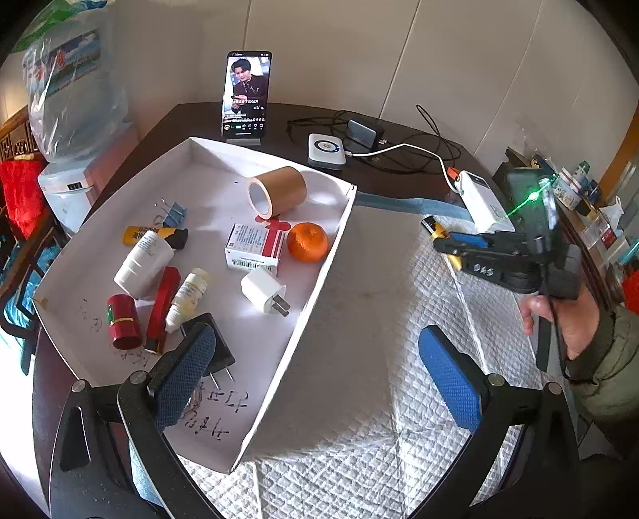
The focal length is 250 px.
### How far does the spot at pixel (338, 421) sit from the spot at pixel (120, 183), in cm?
41.3

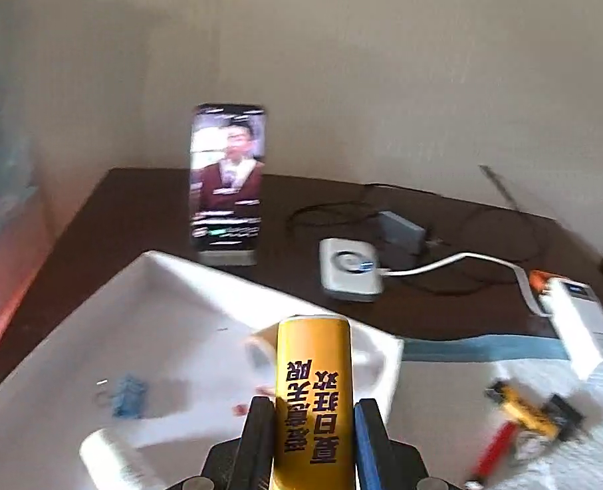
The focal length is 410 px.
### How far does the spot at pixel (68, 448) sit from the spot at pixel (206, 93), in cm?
55.4

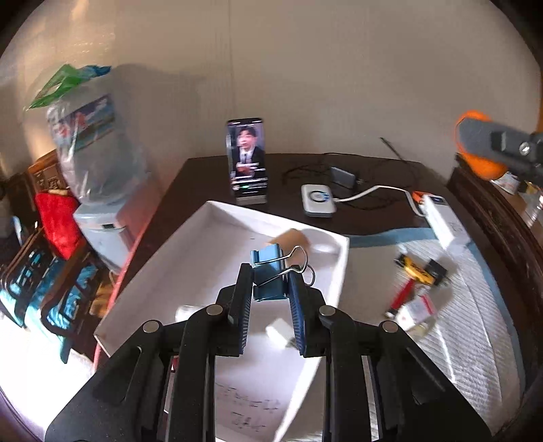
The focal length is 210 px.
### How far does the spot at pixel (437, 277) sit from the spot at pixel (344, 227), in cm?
20.0

